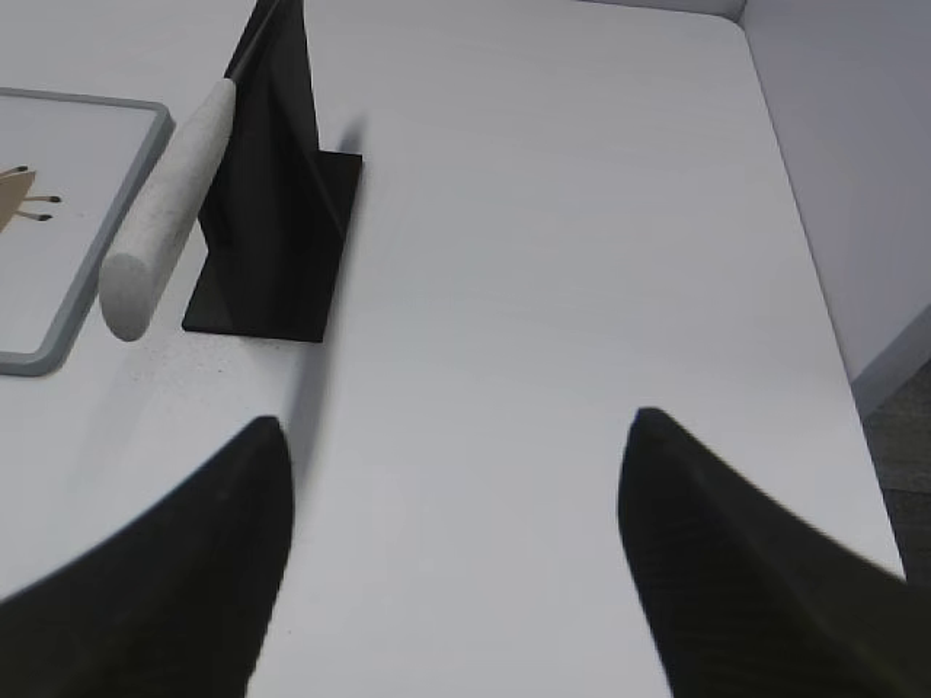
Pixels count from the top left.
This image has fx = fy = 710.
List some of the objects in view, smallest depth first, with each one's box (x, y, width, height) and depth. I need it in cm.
white cylindrical roll: [99, 79, 137, 263]; 23.9 cm
black metal bookend: [183, 0, 179, 342]; 38.0 cm
gray tray: [0, 89, 173, 288]; 45.6 cm

